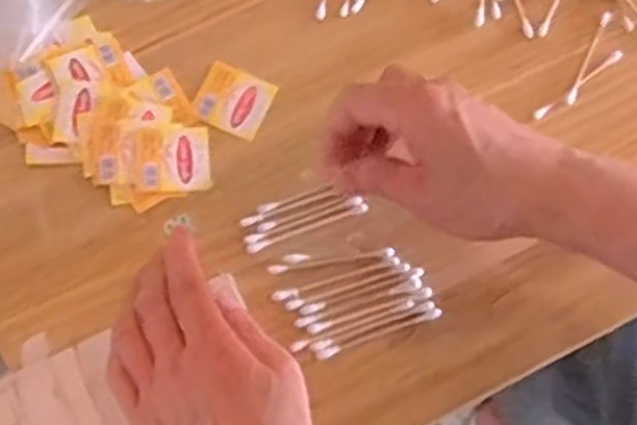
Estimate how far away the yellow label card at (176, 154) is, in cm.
48.1
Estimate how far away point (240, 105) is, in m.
0.489
